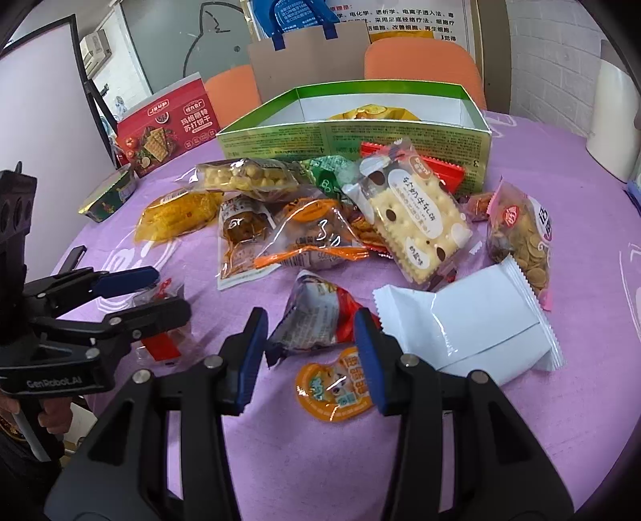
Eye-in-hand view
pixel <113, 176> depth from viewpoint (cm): 37.8
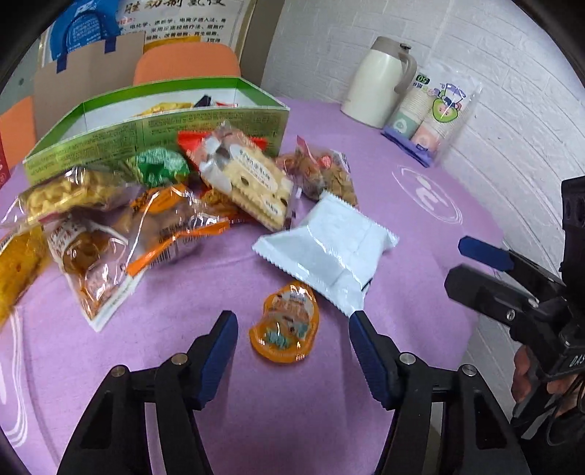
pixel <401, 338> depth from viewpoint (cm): 14.1
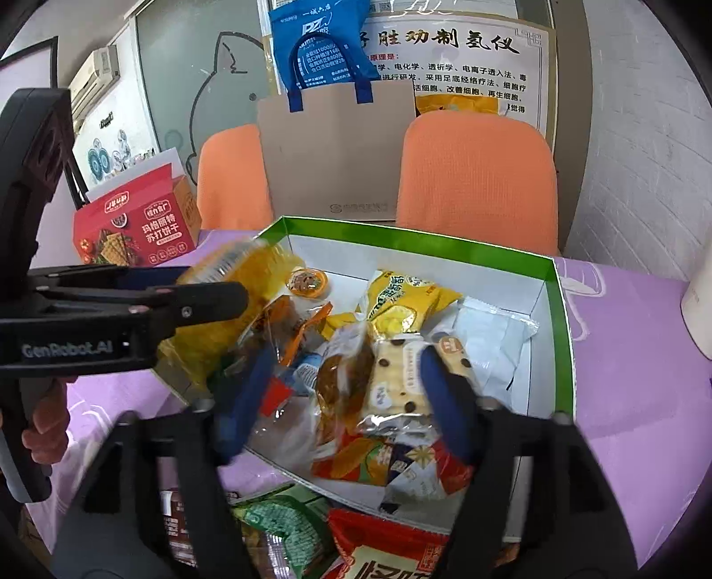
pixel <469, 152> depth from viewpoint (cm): 44.2
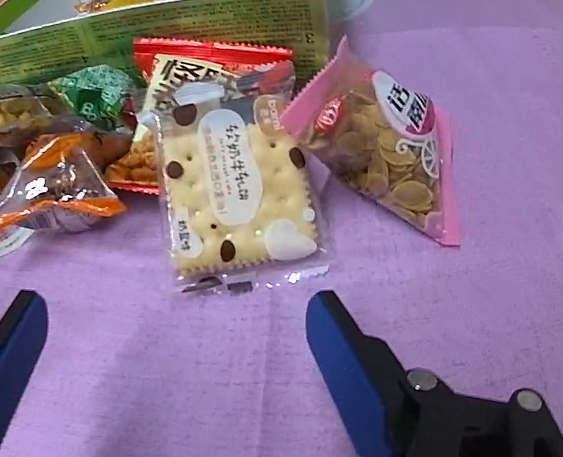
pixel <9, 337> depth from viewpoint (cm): 7.9
